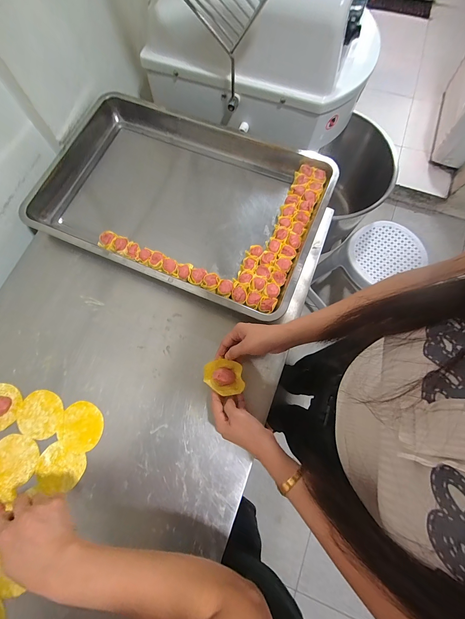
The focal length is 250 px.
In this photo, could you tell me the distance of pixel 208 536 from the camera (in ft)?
1.349

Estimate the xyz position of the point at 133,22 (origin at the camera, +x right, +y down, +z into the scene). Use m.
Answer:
(-0.254, -0.730, 0.661)

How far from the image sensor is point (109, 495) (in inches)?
16.38

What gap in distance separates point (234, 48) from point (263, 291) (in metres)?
0.497

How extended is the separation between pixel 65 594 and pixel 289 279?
0.537 meters

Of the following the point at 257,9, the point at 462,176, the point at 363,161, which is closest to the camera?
the point at 257,9

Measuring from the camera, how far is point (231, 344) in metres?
0.441

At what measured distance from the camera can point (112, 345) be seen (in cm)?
49.3

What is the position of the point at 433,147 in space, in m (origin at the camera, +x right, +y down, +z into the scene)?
(1.017, -0.818, 1.362)

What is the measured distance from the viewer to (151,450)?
1.433 ft

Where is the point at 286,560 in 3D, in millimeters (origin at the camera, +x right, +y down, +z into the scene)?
(218, 1033, 1026)

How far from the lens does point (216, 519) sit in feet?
1.354

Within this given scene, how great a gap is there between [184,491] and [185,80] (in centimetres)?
89.1

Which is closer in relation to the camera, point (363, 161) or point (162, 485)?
point (162, 485)

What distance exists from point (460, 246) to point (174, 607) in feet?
6.022

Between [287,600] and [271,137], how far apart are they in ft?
3.480

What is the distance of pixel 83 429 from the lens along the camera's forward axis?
44.6 cm

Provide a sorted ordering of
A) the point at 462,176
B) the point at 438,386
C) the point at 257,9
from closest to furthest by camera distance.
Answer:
the point at 438,386, the point at 257,9, the point at 462,176

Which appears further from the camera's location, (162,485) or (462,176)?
(462,176)

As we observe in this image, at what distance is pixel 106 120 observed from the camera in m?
0.634

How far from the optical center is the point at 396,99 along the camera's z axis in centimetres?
157.8

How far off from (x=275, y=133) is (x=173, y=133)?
0.262m
